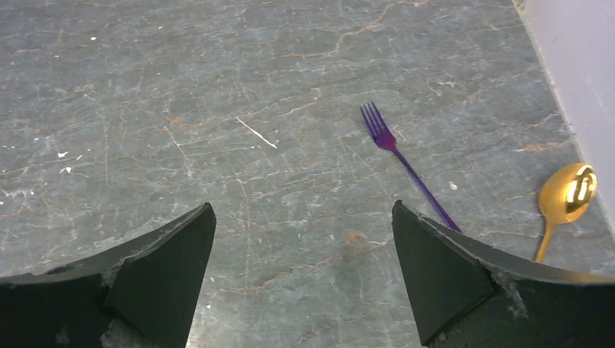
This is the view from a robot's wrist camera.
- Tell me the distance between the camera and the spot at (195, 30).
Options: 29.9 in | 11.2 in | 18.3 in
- 18.3 in
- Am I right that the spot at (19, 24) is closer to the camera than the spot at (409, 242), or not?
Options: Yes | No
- No
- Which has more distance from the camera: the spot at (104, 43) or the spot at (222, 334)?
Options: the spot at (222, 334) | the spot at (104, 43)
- the spot at (104, 43)
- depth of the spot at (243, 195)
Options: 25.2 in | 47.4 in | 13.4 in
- 13.4 in
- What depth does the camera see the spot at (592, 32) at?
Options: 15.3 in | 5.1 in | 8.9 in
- 15.3 in
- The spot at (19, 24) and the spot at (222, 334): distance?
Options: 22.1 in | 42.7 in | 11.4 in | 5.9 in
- 22.1 in
